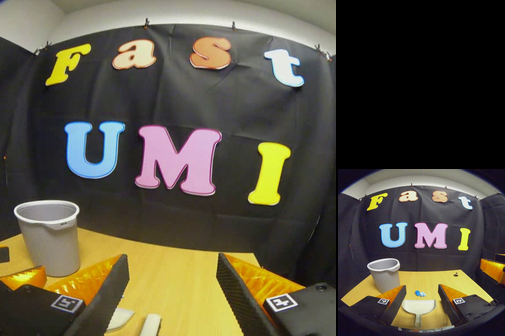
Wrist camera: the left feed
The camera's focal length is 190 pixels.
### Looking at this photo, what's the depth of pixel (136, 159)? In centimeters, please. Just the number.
85.7

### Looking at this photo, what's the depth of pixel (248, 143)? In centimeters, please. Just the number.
76.3

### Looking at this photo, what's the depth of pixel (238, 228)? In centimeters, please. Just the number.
79.7

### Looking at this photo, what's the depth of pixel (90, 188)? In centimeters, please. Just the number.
91.7

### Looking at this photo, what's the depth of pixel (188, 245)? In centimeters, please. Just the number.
85.2

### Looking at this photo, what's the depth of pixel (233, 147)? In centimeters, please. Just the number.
77.7

